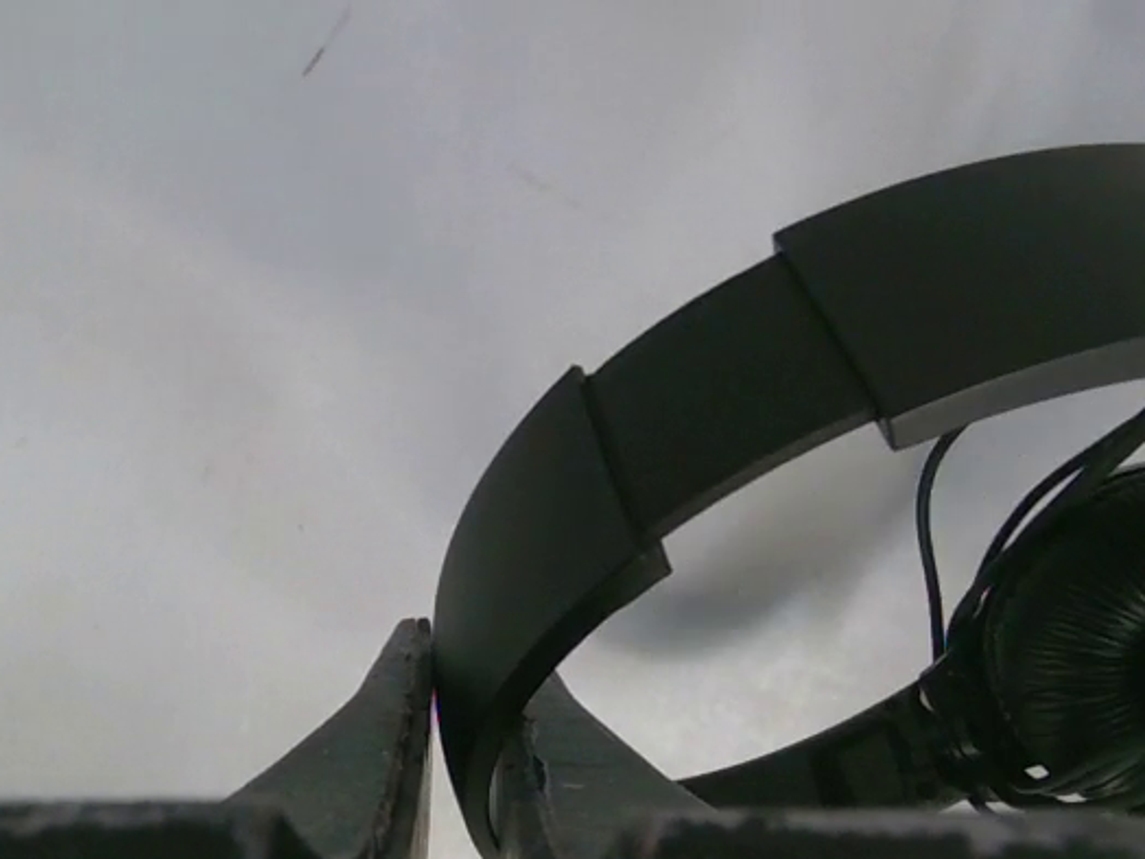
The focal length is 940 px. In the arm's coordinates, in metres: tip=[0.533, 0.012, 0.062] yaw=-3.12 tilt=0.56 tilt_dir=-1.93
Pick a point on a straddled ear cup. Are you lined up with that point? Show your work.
Straddled ear cup: pixel (1141, 599)
Spot straight below the gripper: (421, 541)
Error right in the picture ≈ 0.096 m
Error up in the picture ≈ 0.011 m, ignoring height (the point only appears below the landing spot because of the viewpoint)
Picture right, in the arm's axes = (cos(yaw), sin(yaw)) = (cos(-3.12), sin(-3.12)) = (-1.000, -0.022)
Picture up, in the arm's axes = (-sin(yaw), cos(yaw)) = (0.022, -1.000)
Move = error right × picture right + error up × picture up = 0.096 × (-1.000, -0.022) + 0.011 × (0.022, -1.000) = (-0.096, -0.013) m
Target = tip + move = (0.533, 0.012) + (-0.096, -0.013) = (0.437, -0.001) m
Distance to move = √((-0.096)² + (-0.013)²) = 0.097 m
Lined up (within 0.02 m)? 0.097 ≥ 0.02, so no
